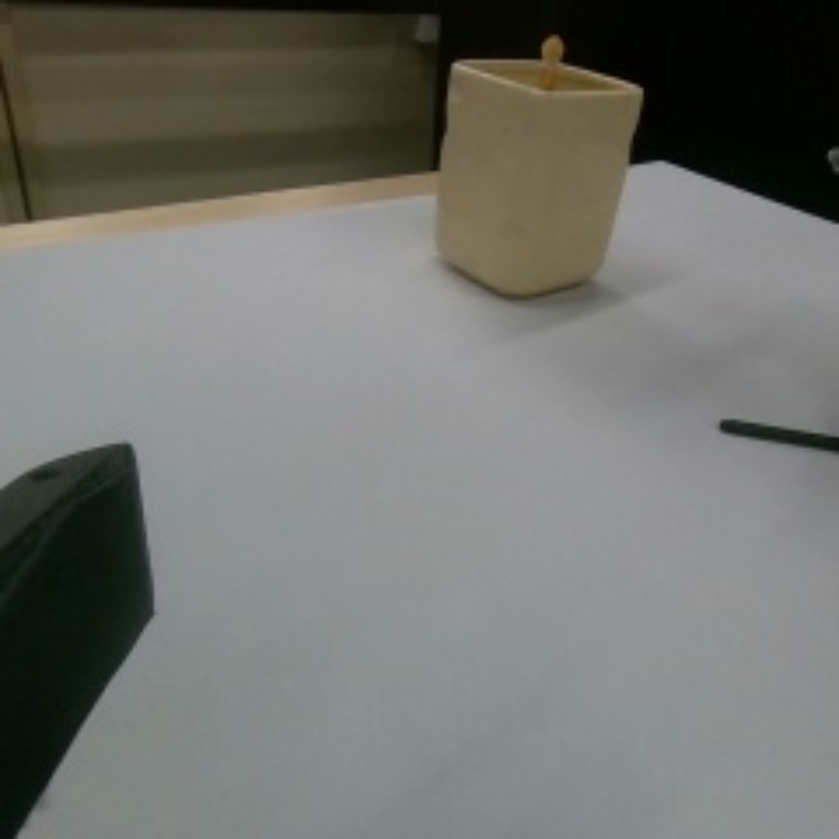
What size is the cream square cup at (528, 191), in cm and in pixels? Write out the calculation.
Actual size ≈ 10.4 cm
Edge pixels: (511, 296), (545, 93)
Size in pixels = √((545 − 511)² + (296 − 93)²) = 206 px
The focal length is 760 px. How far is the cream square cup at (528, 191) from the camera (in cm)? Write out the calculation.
Depth = focal length × actual size ÷ size in pixels = 760 × 10.4 ÷ 206 = 38.4 cm
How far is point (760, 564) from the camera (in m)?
0.259
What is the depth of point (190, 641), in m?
0.208
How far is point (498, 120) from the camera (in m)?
0.376
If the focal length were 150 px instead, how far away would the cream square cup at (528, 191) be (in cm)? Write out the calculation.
Depth = focal length × actual size ÷ size in pixels = 150 × 10.4 ÷ 206 = 7.6 cm
